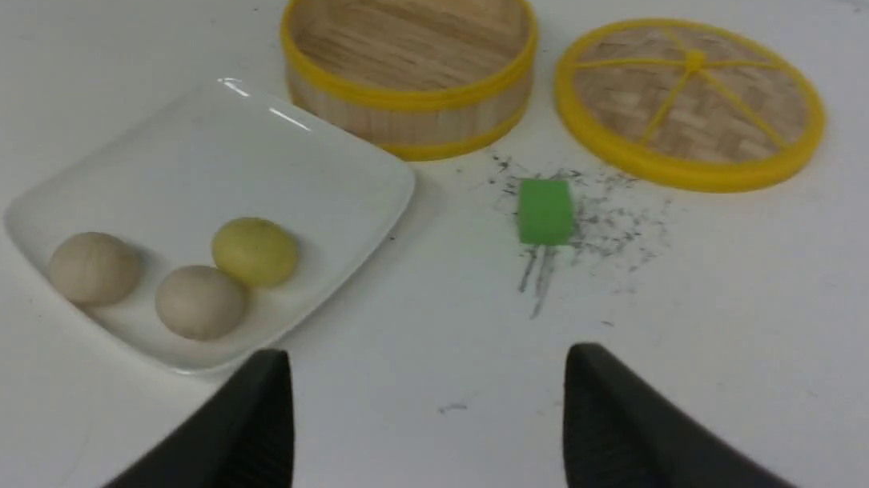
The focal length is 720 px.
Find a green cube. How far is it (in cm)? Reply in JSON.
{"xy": [545, 212], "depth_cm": 50.0}
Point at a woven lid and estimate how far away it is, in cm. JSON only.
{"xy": [688, 104], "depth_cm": 58.4}
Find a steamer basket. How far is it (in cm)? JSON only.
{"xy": [408, 101], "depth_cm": 55.0}
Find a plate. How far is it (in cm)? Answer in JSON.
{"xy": [207, 144], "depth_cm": 59.9}
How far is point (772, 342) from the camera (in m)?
0.457
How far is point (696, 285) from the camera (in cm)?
49.1
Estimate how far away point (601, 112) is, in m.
0.596
